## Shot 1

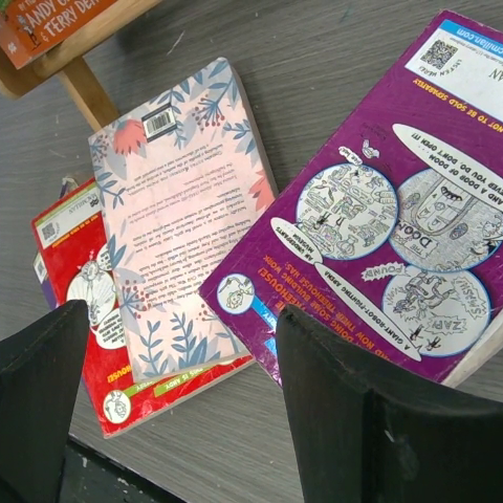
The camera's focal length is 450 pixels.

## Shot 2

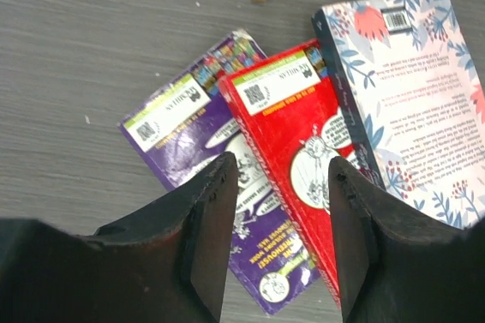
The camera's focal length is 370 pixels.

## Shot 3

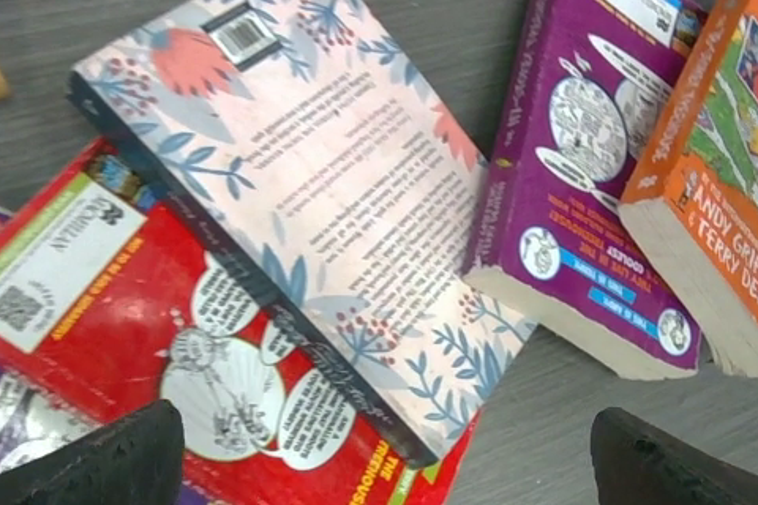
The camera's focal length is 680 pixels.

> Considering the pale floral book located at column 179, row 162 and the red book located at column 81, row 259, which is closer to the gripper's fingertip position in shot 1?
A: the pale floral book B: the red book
A
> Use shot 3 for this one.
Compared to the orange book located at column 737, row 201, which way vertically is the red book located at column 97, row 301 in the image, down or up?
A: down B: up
A
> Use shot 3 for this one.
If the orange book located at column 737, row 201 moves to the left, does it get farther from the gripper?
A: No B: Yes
A
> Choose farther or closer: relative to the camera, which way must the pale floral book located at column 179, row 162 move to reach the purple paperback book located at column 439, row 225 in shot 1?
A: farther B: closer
B
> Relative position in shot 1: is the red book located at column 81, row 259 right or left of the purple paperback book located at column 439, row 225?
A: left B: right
A
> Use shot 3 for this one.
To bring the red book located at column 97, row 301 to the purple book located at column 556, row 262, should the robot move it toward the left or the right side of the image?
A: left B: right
B
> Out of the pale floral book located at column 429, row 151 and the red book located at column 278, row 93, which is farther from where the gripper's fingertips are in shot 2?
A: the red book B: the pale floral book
B
